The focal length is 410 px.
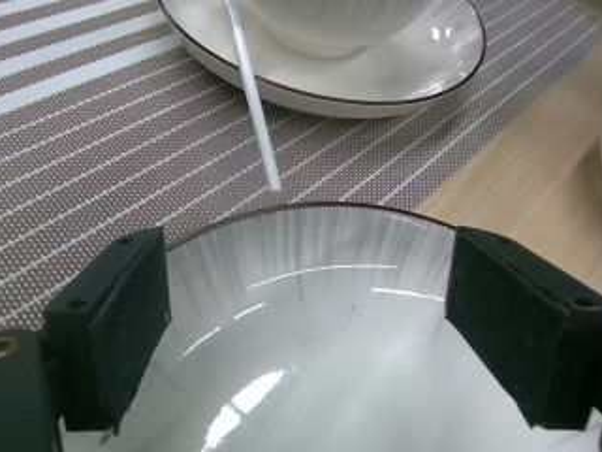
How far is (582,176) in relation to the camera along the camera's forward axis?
0.234m

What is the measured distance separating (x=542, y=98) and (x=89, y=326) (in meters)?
0.294

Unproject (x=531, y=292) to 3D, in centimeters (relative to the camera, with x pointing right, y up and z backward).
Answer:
(4.0, -1.2, -7.4)

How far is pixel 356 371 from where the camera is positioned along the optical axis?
13.6cm

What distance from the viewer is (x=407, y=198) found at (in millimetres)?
195

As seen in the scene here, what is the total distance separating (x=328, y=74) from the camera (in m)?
0.221

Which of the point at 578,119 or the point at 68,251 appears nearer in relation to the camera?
the point at 68,251

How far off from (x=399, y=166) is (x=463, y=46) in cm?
8.6

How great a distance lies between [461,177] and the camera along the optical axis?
0.212m

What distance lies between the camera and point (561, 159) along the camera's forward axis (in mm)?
238

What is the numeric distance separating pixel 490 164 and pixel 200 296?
173mm

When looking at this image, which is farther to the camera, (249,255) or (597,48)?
(597,48)

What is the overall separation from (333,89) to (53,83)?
13.8cm

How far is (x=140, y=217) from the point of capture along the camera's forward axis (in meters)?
0.158

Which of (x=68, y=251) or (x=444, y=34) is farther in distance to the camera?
(x=444, y=34)

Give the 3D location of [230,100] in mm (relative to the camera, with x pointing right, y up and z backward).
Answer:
(-36, 64, -205)

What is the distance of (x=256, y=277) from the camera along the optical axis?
12.8 cm

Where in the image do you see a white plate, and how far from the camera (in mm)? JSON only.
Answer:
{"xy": [313, 347], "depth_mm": 135}
